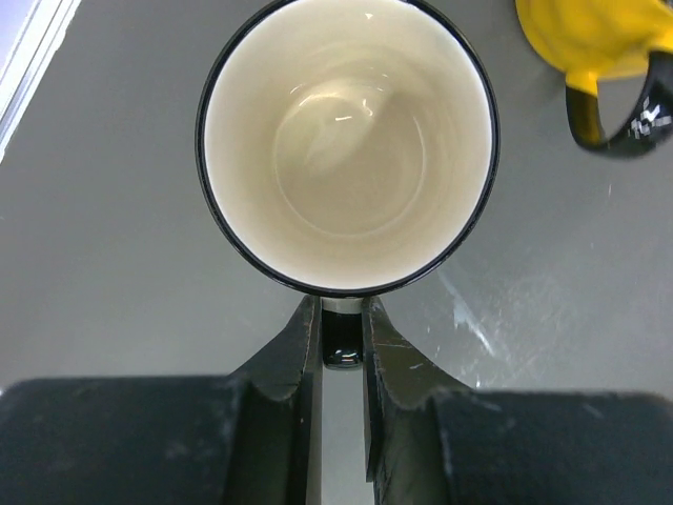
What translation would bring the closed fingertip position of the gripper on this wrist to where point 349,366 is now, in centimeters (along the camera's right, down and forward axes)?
(0.2, 1.7, -1.8)

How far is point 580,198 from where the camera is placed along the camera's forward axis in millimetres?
199

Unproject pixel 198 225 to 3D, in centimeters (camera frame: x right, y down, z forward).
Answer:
(-7.7, -1.5, 21.9)

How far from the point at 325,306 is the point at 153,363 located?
0.524ft

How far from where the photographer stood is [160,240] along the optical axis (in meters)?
0.222

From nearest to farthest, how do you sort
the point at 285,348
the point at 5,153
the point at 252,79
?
the point at 285,348 → the point at 252,79 → the point at 5,153

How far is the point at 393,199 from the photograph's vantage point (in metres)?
0.131

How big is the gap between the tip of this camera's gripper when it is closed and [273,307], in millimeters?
86

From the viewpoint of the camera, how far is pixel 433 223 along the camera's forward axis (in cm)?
12.1

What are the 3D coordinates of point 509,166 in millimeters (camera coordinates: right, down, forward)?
(81, -42, 198)

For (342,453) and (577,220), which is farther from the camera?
(342,453)

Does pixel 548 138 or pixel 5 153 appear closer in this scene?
pixel 548 138

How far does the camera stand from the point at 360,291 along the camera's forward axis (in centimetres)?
11.8

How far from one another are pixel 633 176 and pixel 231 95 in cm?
18.9

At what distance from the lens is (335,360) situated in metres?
0.131

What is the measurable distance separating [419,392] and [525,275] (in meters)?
0.191

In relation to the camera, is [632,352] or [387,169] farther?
[632,352]

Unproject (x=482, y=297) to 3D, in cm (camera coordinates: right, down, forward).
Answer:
(7.3, 2.3, 21.4)

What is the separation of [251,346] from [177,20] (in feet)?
0.563

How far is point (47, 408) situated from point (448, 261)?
0.639ft

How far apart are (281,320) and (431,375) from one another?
15.6 centimetres

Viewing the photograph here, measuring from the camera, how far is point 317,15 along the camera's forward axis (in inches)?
4.29

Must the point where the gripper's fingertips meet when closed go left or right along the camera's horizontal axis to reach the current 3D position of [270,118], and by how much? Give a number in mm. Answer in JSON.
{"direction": "left", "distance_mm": 22}

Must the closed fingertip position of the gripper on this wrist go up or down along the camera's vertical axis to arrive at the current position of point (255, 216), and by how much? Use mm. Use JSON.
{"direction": "up", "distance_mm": 30}

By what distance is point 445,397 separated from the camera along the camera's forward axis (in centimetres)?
3.4

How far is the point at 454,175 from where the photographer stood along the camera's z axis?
0.119 m

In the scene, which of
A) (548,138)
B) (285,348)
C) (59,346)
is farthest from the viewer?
(59,346)
